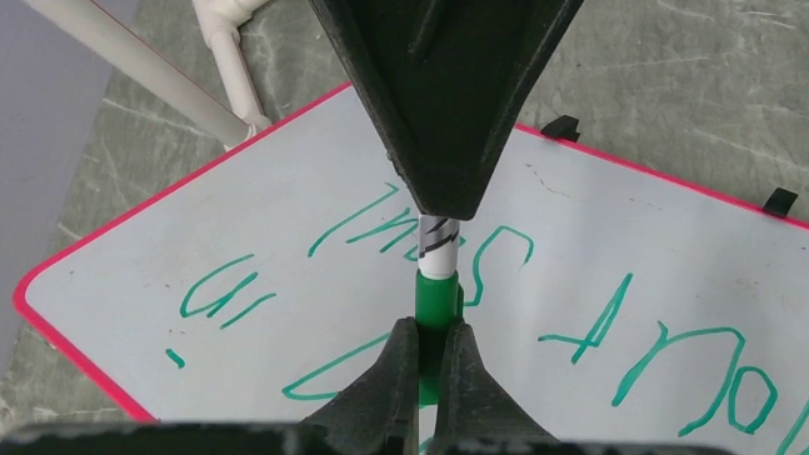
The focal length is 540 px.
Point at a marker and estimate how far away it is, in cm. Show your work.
Pixel: (440, 295)
Edges: (415, 310), (462, 310)
Size in pixels = 462 - 415 = 47 px
True size ≈ 1.2 cm
Distance = focal length · true size / size in pixels = 540 · 1.2 / 47 = 13.8 cm
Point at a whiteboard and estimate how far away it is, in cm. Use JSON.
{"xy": [688, 320], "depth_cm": 26.8}
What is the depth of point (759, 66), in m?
0.383
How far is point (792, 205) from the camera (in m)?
0.319
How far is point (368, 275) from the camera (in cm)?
29.5
